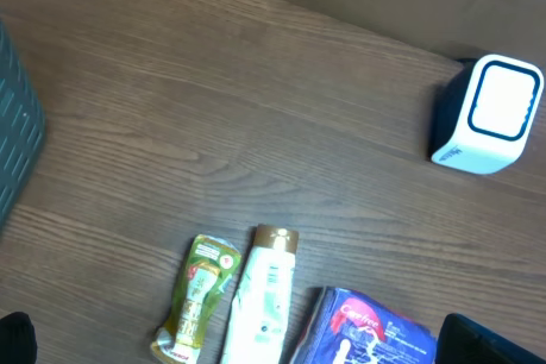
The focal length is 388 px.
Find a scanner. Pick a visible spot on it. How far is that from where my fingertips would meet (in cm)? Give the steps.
Where the fingertips would meet: at (226, 335), depth ≈ 9.5 cm
Scanner: at (487, 114), depth ≈ 45.1 cm
Forward = object depth − fingertip depth = 45.1 − 9.5 = 35.6 cm
Right of the fingertips ≈ 30.4 cm
Down from the fingertips ≈ -13.3 cm
Distance = √(forward² + right² + down²) = √(35.6² + 30.4² + (-13.3)²) = 48.7 cm
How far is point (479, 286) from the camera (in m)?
0.480
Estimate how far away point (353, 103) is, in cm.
51.3
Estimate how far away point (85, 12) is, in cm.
49.6
